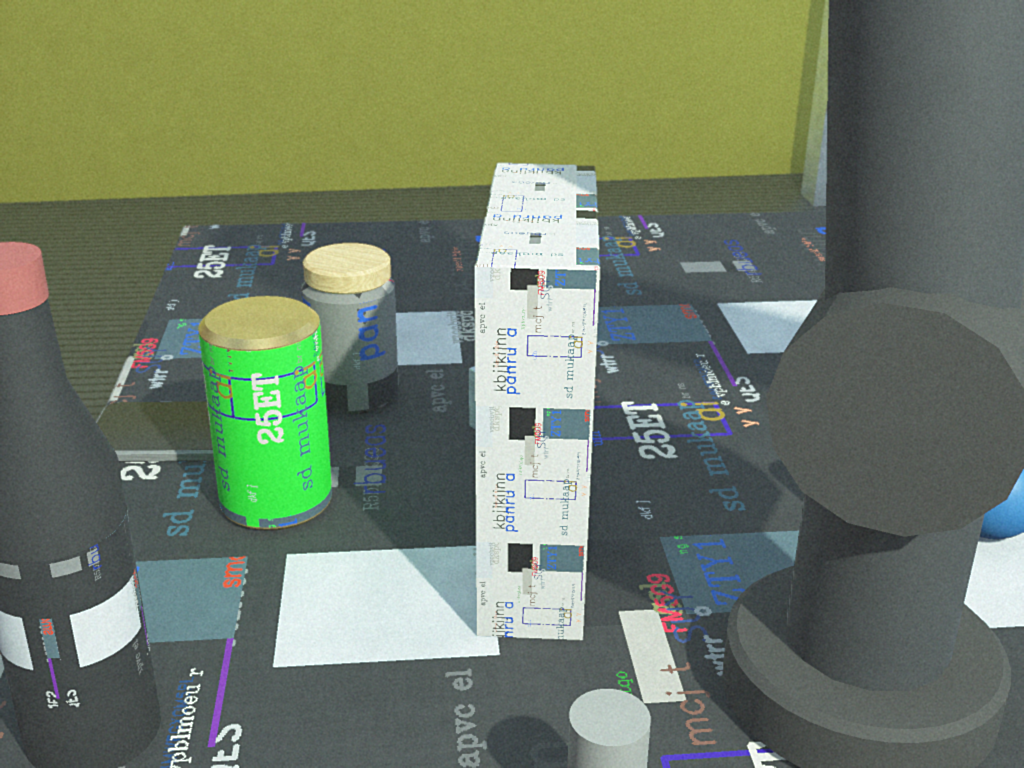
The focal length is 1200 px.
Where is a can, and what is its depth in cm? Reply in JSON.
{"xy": [267, 411], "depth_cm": 65.0}
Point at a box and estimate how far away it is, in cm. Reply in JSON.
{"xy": [535, 398], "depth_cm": 54.3}
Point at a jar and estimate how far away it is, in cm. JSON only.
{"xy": [354, 325], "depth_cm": 77.7}
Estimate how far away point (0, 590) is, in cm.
47.8
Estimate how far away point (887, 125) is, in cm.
42.2
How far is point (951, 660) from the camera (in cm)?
54.2
